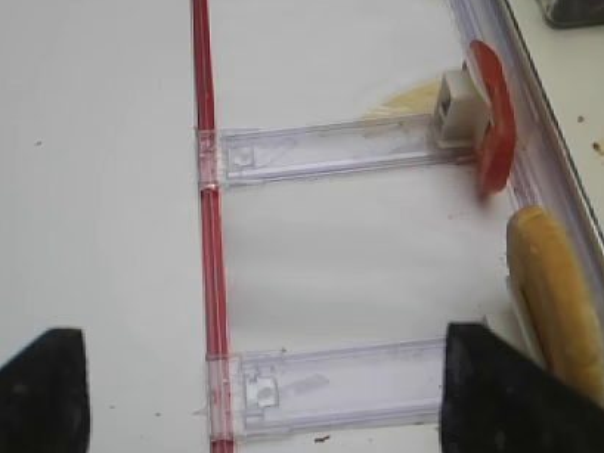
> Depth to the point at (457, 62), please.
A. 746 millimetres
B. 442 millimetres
B. 442 millimetres
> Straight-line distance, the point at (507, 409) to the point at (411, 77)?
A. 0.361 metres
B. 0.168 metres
A. 0.361 metres
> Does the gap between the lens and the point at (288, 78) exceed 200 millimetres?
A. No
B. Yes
B. Yes
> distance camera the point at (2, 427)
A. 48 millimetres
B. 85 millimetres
B. 85 millimetres
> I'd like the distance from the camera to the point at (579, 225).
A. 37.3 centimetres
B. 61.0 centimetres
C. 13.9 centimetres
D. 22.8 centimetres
A. 37.3 centimetres
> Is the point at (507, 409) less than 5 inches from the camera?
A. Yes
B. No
A. Yes
